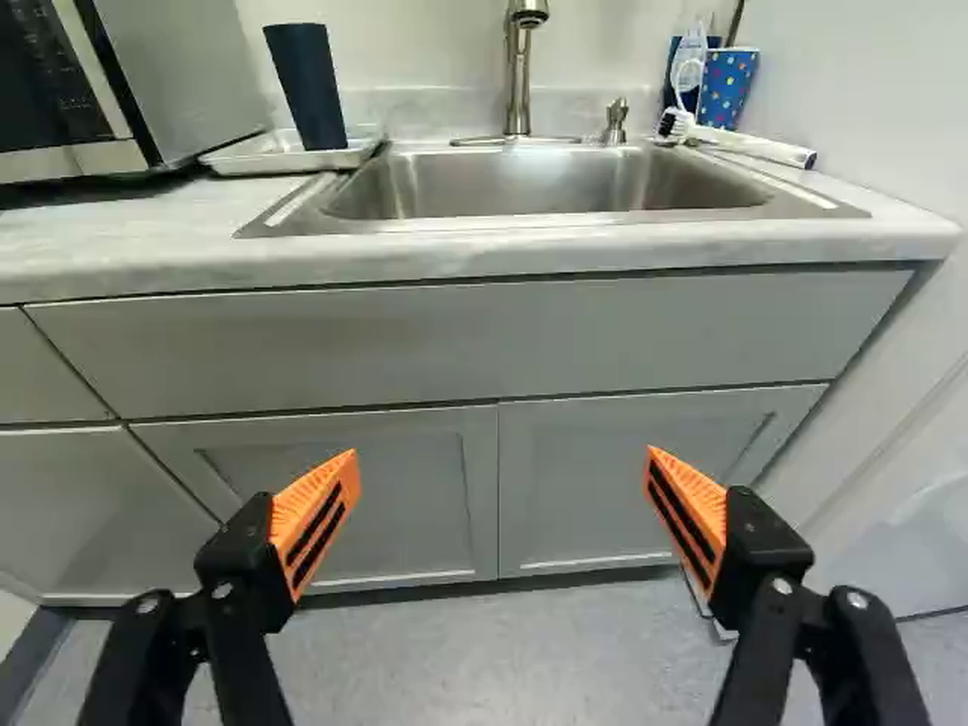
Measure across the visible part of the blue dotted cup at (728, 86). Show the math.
Real span ≈ 8.3 cm
Endpoints: (703, 82), (749, 90)
Span in the image = √((749 − 703)² + (90 − 82)²) = 47 px
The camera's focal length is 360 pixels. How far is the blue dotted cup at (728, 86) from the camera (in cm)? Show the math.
Distance = focal length × real span ÷ span in the image = 360 × 8.3 ÷ 47 = 63.6 cm
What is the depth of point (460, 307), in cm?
35.2
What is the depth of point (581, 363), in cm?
40.3
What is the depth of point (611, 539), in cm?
69.7
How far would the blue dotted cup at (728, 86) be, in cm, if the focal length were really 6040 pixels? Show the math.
Distance = focal length × real span ÷ span in the image = 6040 × 8.3 ÷ 47 = 1066.6 cm
